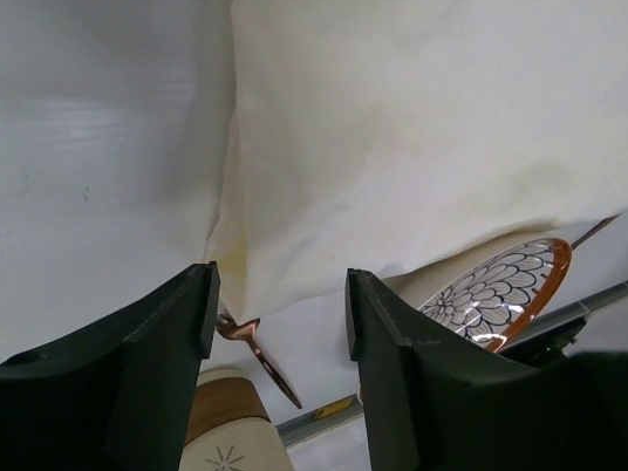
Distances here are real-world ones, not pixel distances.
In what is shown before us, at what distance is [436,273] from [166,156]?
0.640ft

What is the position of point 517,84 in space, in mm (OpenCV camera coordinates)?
(108, -80, 245)

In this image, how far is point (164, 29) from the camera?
145 millimetres

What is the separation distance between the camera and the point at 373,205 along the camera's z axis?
257 millimetres

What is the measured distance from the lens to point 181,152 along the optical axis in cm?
17.9

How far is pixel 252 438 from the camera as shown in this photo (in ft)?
0.900

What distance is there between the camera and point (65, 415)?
0.196 ft

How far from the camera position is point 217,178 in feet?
0.641

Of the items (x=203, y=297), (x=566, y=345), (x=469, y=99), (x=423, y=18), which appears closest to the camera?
(x=203, y=297)

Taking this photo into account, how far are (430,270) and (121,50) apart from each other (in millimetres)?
227

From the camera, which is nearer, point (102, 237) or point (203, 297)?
point (203, 297)

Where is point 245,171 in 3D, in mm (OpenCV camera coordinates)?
(-30, -28, 200)

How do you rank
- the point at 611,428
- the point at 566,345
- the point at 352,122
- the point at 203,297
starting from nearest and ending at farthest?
1. the point at 611,428
2. the point at 203,297
3. the point at 352,122
4. the point at 566,345

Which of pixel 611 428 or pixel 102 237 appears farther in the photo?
pixel 102 237

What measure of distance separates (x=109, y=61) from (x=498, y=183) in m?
0.249

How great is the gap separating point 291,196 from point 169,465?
138mm

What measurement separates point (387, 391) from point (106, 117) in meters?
0.129

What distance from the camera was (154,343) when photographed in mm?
95

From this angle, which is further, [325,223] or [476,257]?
[476,257]

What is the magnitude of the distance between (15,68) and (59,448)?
0.121m

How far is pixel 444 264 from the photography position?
304 mm

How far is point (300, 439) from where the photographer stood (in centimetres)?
46.2

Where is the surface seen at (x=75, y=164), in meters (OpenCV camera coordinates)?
(-0.086, -0.026, 0.162)
